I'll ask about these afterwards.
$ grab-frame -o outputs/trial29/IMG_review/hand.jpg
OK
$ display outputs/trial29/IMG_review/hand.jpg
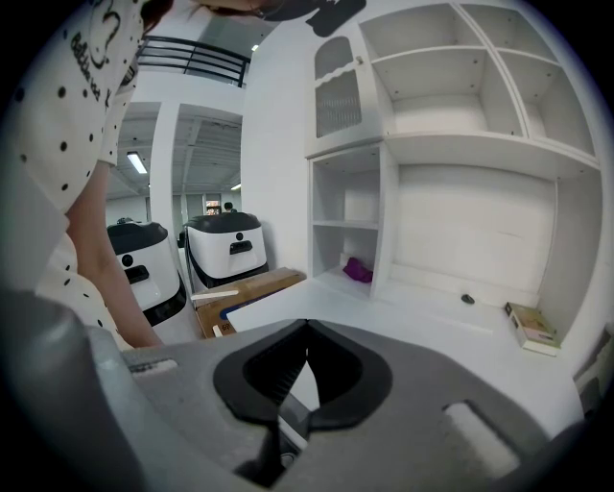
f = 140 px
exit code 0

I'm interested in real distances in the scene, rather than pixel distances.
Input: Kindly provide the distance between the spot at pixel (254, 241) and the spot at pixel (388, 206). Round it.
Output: around 87 centimeters
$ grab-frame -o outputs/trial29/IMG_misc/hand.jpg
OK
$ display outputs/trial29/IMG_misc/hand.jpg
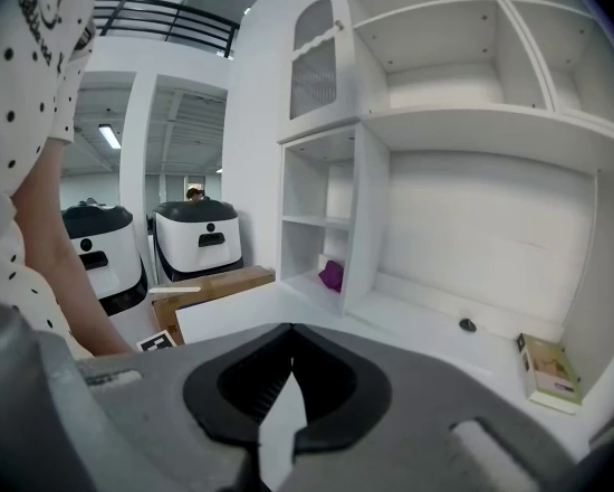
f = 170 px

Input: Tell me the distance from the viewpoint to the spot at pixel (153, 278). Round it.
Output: around 126 centimeters
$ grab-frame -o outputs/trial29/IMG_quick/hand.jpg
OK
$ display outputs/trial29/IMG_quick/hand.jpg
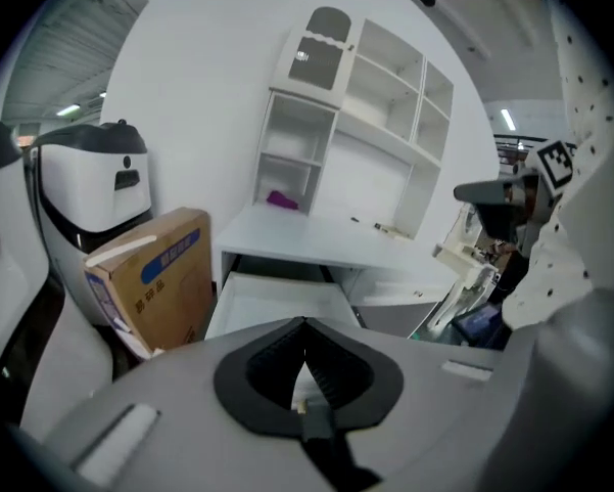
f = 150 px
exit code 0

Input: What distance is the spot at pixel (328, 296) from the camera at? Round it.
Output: around 48 centimeters
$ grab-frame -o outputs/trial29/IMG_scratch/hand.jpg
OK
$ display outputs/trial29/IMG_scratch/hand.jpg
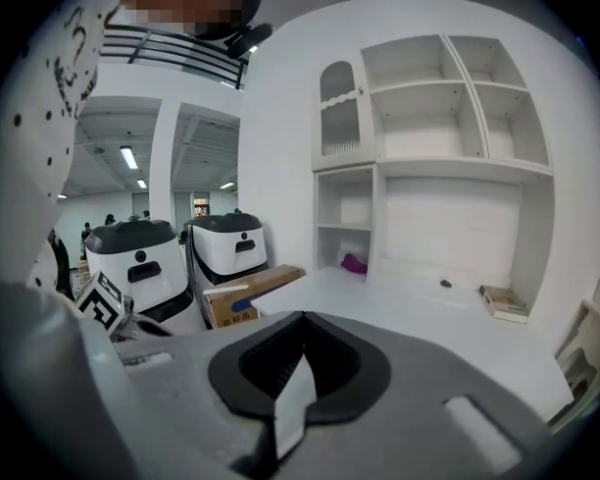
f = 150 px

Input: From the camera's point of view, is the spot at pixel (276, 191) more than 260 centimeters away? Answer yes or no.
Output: no
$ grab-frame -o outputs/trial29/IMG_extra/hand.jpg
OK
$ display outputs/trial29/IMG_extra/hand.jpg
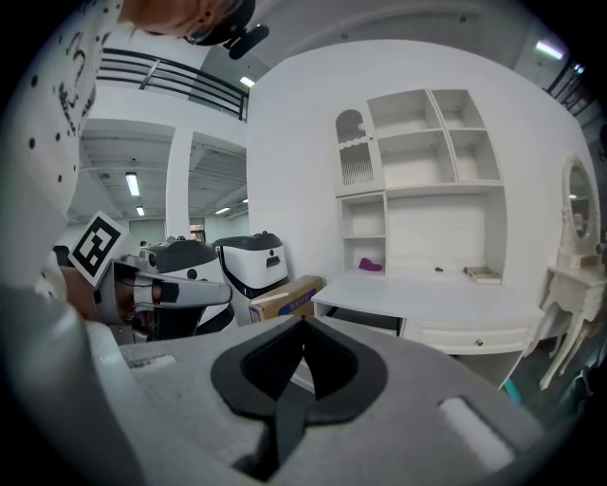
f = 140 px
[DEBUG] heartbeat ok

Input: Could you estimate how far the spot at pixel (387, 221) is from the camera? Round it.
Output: around 72 centimeters
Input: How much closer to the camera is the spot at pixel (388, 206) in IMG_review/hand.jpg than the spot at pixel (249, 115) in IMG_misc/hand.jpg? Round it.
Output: 65 centimeters
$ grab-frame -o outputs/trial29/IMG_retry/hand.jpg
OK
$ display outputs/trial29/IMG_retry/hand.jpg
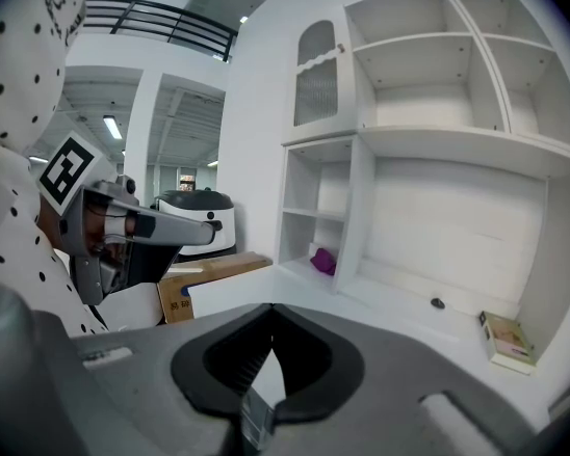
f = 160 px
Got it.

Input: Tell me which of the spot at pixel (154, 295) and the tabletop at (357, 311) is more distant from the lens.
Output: the spot at pixel (154, 295)
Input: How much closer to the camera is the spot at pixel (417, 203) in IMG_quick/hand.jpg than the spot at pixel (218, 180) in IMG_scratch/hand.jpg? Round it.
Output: 375 centimeters
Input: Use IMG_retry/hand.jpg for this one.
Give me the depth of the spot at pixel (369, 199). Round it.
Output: around 54 centimeters
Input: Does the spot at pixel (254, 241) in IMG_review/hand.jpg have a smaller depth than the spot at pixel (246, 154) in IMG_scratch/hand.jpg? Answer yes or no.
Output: yes
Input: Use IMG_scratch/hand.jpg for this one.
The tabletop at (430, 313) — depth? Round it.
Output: around 35 centimeters
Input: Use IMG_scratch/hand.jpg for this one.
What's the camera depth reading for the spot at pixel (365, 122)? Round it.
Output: around 44 centimeters
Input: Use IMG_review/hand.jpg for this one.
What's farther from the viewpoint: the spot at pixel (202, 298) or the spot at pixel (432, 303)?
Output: the spot at pixel (202, 298)
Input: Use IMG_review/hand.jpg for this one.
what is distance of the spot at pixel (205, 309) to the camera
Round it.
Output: around 53 centimeters
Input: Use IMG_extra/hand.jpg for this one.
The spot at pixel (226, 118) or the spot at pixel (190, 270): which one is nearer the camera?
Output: the spot at pixel (190, 270)
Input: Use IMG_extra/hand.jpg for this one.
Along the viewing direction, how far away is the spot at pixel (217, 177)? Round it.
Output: around 280 centimeters
